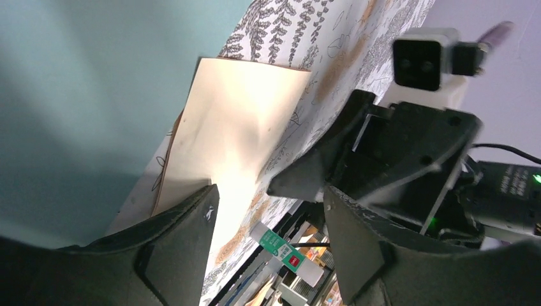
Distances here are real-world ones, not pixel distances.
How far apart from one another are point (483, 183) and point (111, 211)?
26.8 cm

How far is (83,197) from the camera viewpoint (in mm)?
82

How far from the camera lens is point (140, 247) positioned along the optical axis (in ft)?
0.215

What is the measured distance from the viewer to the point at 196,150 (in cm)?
11.9

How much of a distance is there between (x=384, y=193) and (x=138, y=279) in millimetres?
147

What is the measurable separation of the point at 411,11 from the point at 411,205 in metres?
0.273

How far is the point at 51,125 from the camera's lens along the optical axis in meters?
0.063

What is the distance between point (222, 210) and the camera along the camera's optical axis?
0.184m

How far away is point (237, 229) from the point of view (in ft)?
0.782

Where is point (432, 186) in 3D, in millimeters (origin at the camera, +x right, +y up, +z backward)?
(106, -20, -181)

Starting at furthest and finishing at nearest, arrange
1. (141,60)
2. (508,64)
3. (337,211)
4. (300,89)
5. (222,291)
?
(508,64) > (222,291) > (300,89) > (337,211) > (141,60)

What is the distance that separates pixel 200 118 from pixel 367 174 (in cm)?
15.4

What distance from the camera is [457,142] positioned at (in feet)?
0.553

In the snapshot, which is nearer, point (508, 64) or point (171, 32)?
point (171, 32)

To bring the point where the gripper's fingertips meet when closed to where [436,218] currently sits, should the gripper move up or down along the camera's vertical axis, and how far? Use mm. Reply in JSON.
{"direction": "down", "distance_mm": 46}

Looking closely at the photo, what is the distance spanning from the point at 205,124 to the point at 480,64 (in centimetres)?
20.4

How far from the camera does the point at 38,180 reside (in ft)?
0.221

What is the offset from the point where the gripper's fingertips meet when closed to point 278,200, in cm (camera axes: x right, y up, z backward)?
(1.0, -3.2, -16.1)

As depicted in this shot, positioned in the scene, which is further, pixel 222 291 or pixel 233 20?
pixel 222 291

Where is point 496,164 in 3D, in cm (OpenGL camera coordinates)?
(19.2, -0.7, -23.2)

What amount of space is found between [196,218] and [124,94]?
54 mm

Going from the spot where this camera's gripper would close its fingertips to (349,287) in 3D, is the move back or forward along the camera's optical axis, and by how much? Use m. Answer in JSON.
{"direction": "back", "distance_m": 0.051}

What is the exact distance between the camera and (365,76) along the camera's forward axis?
32.6 cm

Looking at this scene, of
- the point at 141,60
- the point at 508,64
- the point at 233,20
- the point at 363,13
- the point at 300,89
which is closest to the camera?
the point at 141,60

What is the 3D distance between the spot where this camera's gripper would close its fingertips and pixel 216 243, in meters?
0.089

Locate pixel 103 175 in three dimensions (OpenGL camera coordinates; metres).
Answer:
(-0.052, -0.006, -0.084)

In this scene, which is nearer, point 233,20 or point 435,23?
point 233,20
